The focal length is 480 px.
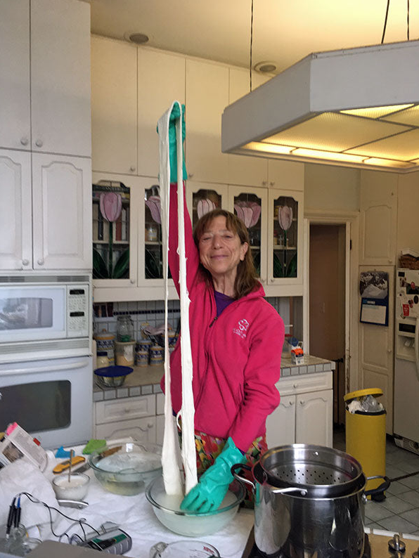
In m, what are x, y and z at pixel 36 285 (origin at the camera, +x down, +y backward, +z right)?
(0.03, -2.42, -0.88)

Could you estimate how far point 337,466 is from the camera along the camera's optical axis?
102 cm

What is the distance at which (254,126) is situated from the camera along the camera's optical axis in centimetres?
153

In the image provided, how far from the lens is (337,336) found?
457cm

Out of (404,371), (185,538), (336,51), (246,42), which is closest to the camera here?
(185,538)

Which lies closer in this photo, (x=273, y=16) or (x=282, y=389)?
(x=273, y=16)

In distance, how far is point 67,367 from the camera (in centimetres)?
248

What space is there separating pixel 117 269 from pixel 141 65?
1306 mm

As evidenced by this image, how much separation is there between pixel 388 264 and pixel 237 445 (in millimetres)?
3225

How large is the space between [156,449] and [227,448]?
33 cm

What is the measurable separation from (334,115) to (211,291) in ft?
2.13

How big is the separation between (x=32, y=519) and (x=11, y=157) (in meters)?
1.83

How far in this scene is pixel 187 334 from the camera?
1.09 metres

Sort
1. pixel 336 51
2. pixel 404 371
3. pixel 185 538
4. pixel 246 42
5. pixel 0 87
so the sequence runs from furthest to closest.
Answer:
pixel 404 371
pixel 246 42
pixel 0 87
pixel 336 51
pixel 185 538

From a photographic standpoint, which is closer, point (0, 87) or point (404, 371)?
point (0, 87)

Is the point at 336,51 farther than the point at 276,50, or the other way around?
the point at 276,50

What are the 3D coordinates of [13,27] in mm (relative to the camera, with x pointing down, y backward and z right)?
(-1246, -2367, -972)

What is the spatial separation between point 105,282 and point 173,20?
61.6 inches

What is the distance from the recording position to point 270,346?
1417 millimetres

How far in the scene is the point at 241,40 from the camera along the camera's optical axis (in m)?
2.95

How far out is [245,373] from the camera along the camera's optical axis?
142 centimetres

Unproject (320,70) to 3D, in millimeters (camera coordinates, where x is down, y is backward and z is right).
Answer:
(-551, -1266, 295)

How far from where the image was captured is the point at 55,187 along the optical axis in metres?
2.46
